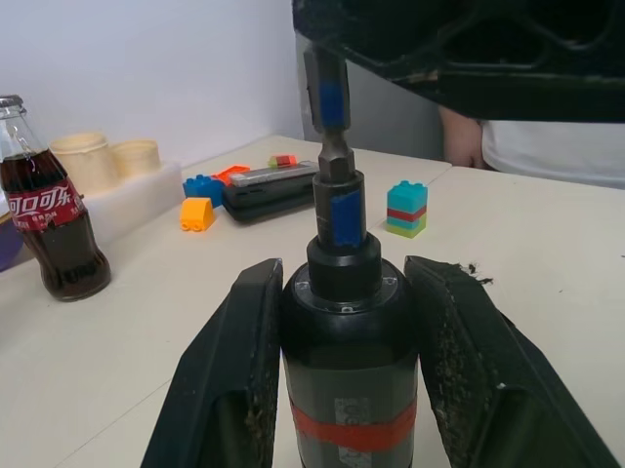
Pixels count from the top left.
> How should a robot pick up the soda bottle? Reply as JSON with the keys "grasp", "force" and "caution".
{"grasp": "around the body, keeping it upright", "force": "firm but gentle", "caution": "it may be glass, so avoid knocking or dropping it"}
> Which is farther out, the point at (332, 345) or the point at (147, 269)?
the point at (147, 269)
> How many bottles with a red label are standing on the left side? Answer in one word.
One
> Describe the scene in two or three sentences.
A dark gripper holds an upright black and grey cylindrical object with a red band over a pale tabletop. Behind it are colourful toy bricks, a dark object with a grey top, some cream round containers and a bottle of dark soda. Part of a person in a white top is visible at the back right.
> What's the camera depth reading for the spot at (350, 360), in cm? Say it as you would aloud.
eight centimetres
